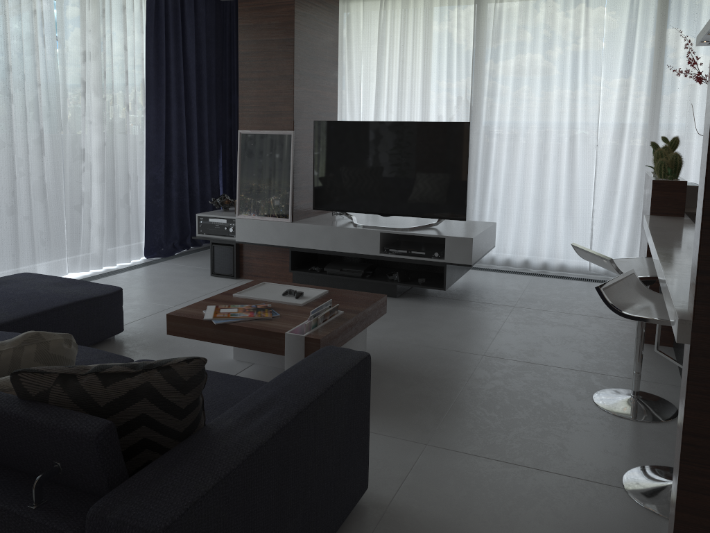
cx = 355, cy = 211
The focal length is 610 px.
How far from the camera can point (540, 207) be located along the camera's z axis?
5.42m

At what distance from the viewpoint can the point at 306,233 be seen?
467cm

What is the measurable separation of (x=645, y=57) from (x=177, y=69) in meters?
4.17

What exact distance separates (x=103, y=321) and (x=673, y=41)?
4.66m

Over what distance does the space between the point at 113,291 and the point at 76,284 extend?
29 cm

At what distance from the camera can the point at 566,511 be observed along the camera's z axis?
6.45 feet

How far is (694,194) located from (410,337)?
6.72 ft

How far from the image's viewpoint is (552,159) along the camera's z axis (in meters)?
5.41

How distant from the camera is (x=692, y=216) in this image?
345cm

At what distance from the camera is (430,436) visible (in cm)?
244

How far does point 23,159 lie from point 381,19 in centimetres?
334

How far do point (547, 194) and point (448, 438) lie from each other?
3.46 metres

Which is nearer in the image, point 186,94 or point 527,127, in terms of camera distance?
point 527,127

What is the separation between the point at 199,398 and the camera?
1374mm

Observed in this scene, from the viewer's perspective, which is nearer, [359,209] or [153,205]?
[359,209]

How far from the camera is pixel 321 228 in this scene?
4.62 metres

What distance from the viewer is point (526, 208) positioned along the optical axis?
552cm

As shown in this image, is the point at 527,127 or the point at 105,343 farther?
the point at 527,127

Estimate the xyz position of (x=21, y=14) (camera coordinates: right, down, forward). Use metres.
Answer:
(-2.37, -1.40, 4.36)

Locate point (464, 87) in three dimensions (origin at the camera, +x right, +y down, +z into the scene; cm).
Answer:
(101, -115, 566)

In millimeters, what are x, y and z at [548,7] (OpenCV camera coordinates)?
(1647, -1737, 5224)

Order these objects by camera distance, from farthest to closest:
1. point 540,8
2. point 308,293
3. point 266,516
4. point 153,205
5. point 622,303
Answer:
point 153,205 > point 540,8 > point 308,293 > point 622,303 > point 266,516

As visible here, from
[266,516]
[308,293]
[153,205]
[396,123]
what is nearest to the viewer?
[266,516]
